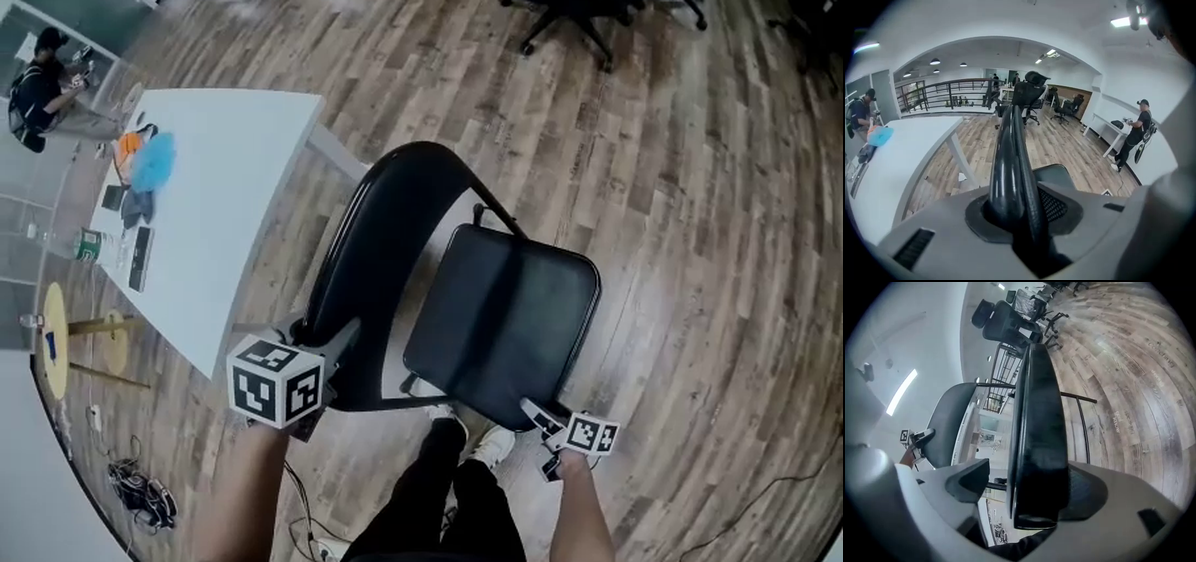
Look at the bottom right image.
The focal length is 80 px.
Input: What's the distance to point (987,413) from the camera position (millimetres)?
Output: 746 millimetres
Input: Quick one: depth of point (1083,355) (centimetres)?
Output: 54.0 centimetres
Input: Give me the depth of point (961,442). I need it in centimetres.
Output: 53.3 centimetres
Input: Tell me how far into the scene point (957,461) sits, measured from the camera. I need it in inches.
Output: 18.8 inches
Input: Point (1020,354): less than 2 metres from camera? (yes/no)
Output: Yes
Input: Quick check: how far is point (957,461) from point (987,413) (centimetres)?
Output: 47.8 centimetres
